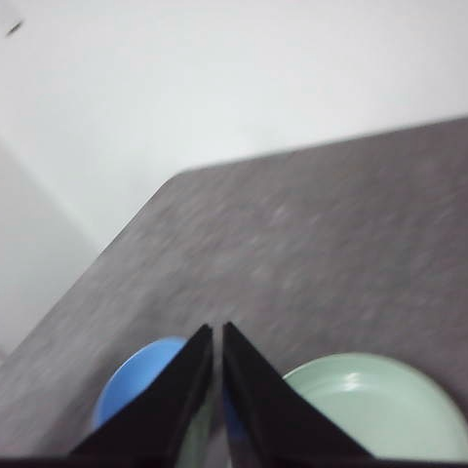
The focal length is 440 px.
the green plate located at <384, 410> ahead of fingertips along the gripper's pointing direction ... 0.197 meters
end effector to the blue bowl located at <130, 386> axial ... 0.322 meters
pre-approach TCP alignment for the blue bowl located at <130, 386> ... 0.103 meters to the left, then 0.291 meters down
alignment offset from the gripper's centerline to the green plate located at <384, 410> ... 0.146 meters to the right, then 0.211 meters down
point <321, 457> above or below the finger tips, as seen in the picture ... below
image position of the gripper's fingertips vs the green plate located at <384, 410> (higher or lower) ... higher
